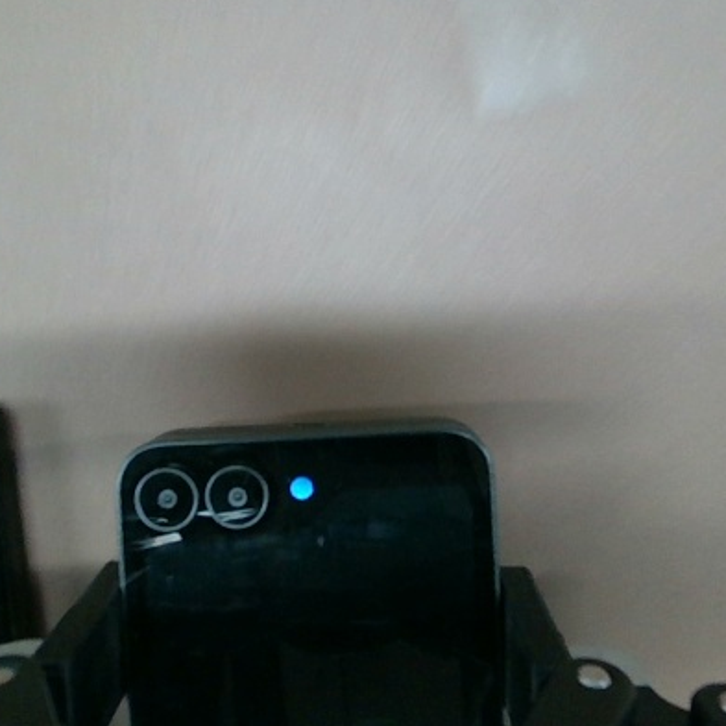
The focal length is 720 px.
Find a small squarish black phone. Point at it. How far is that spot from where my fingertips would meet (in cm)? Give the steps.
Where the fingertips would meet: at (317, 590), depth ≈ 16.4 cm
Small squarish black phone: at (309, 566), depth ≈ 13.3 cm
Ahead = object depth - fingertip depth = 13.3 - 16.4 = -3.1 cm
Right of the fingertips ≈ 0.1 cm
Down from the fingertips ≈ -1.7 cm
Distance = √(ahead² + right² + down²) = √((-3.1)² + 0.1² + (-1.7)²) = 3.5 cm
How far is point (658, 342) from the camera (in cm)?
16.6
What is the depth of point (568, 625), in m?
0.172
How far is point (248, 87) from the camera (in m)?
0.161
